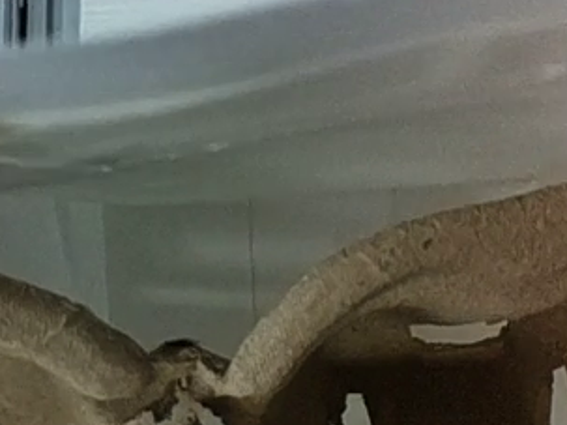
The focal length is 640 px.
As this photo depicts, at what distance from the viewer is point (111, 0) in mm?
292

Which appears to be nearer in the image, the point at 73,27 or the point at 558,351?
the point at 558,351

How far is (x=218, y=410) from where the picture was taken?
9.2cm

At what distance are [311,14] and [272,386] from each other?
0.787ft

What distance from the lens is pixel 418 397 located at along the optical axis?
0.431 ft

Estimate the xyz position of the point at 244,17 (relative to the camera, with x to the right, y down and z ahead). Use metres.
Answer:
(-0.018, -0.093, 0.298)

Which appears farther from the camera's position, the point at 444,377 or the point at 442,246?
the point at 444,377

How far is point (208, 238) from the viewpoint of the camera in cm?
28.4

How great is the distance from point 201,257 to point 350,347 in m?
0.171

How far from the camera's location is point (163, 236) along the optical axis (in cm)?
28.1

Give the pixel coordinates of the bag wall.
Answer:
[259,72]

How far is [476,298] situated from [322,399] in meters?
0.034

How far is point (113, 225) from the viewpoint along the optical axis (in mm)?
277

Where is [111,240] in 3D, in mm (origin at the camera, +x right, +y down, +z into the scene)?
(-76, 13, 277)

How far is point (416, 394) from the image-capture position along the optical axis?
13.1 centimetres

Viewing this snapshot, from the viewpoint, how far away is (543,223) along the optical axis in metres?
0.104
